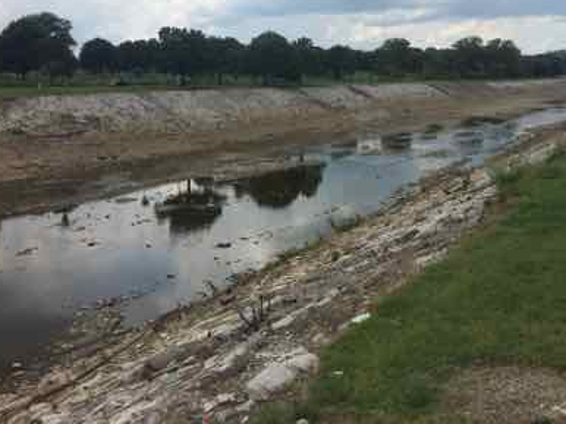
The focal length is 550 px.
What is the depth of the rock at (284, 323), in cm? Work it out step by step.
Opposite edges: (272, 329), (294, 317)
Actual size ≈ 40.7 cm
Size in pixels = √((294 − 272)² + (329 − 317)²) = 25 px
Depth = focal length × actual size ÷ size in pixels = 550 × 40.7 ÷ 25 = 895.4 cm
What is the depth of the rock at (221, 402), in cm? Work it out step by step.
Opposite edges: (202, 408), (235, 394)
Actual size ≈ 43.7 cm
Size in pixels = √((235 − 202)² + (408 − 394)²) = 36 px
Depth = focal length × actual size ÷ size in pixels = 550 × 43.7 ÷ 36 = 667.6 cm
